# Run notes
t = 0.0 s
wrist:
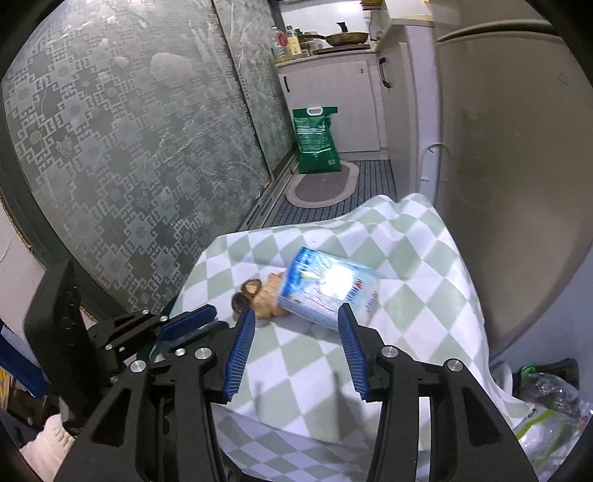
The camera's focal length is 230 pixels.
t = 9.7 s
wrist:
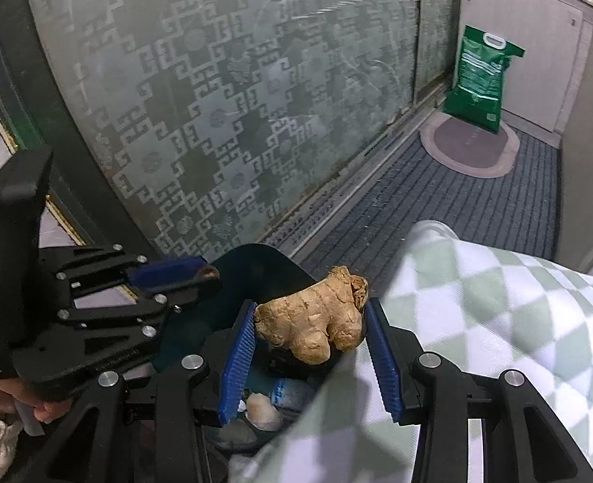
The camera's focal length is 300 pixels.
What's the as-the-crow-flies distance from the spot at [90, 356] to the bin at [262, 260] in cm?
approximately 30.6 cm
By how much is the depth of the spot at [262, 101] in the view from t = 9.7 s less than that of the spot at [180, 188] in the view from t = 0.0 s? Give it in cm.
16.7 cm
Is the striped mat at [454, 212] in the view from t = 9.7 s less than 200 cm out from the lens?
yes
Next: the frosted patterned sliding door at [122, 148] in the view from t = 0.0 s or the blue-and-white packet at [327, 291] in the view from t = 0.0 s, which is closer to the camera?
the blue-and-white packet
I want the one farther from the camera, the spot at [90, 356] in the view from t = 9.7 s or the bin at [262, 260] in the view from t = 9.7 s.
the bin at [262, 260] in the view from t = 9.7 s
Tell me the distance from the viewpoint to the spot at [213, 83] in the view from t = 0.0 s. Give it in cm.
approximately 63.4 cm
